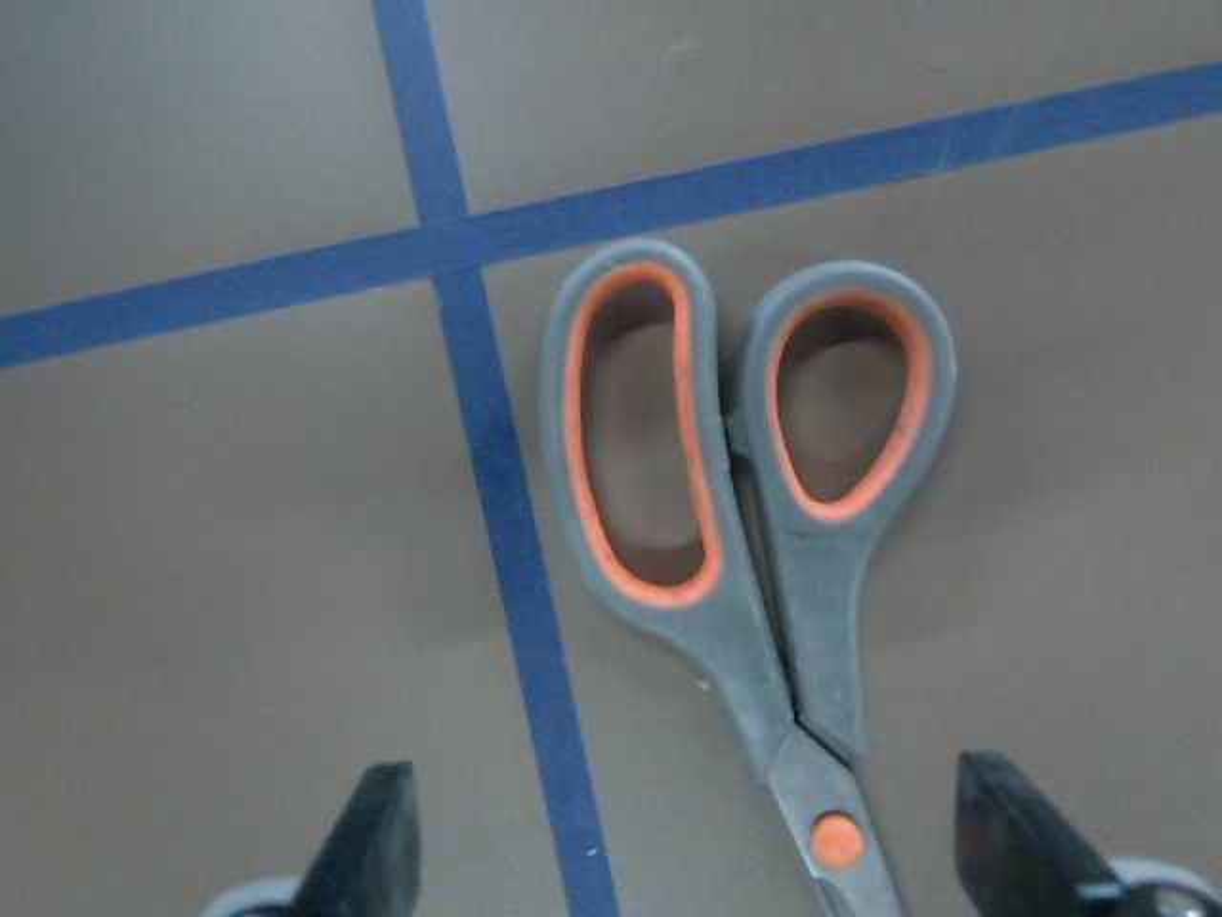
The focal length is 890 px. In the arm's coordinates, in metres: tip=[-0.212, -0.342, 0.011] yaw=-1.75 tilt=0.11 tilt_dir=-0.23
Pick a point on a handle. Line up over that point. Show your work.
Handle: at (711, 616)
Spot straight below the gripper: (674, 748)
Offset right in the picture ~ 0.006 m
Offset up in the picture ~ 0.029 m
Picture right, in the arm's axes = (cos(yaw), sin(yaw)) = (cos(-1.75), sin(-1.75)) = (-0.178, -0.984)
Picture up, in the arm's axes = (-sin(yaw), cos(yaw)) = (0.984, -0.178)
Move = offset right * picture right + offset up * picture up = 0.006 * (-0.178, -0.984) + 0.029 * (0.984, -0.178) = (0.027, -0.011) m
Goal = tip + move = (-0.212, -0.342) + (0.027, -0.011) = (-0.185, -0.353) m
Length of the move = sqrt(0.027**2 + (-0.011)**2) = 0.029 m
Lined up already (within 0.02 m)? 0.029 >= 0.02, so no
